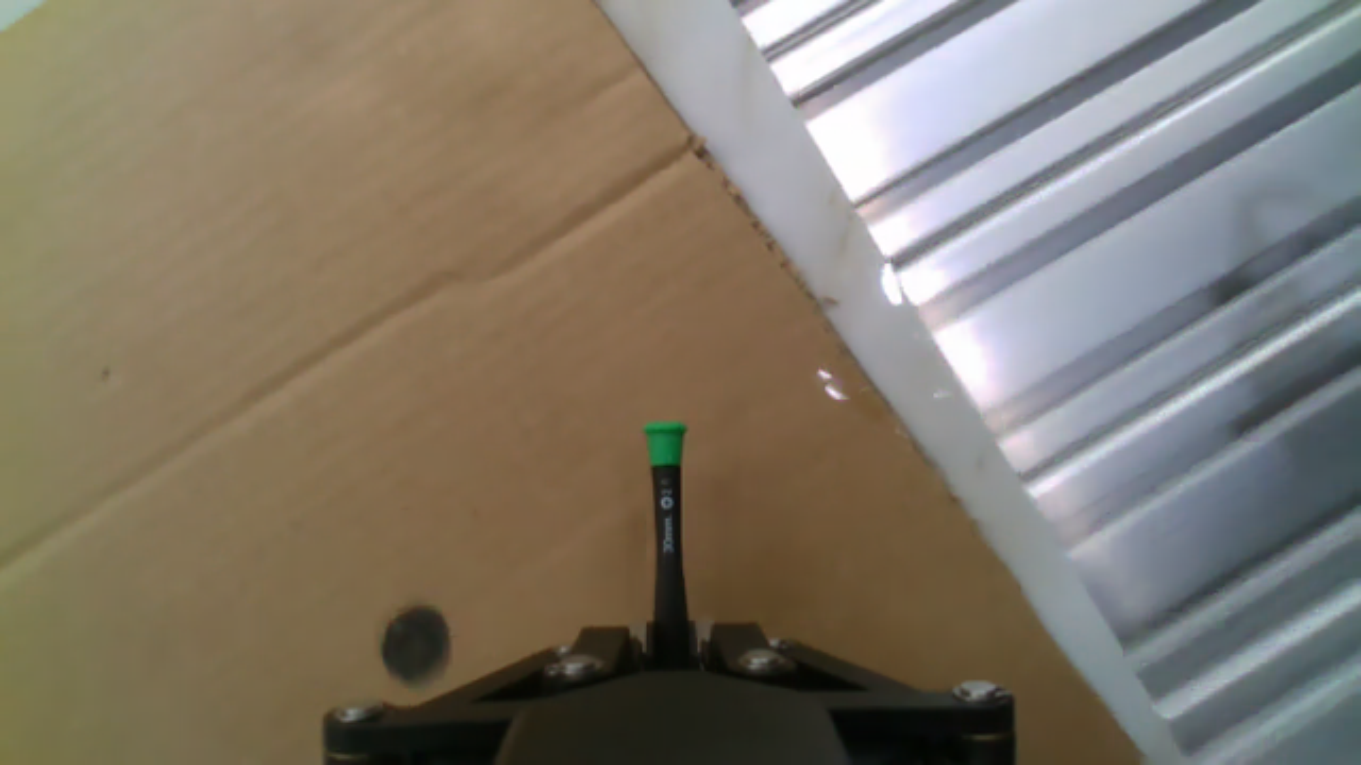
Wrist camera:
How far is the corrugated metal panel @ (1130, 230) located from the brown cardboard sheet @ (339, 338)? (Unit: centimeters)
26.2
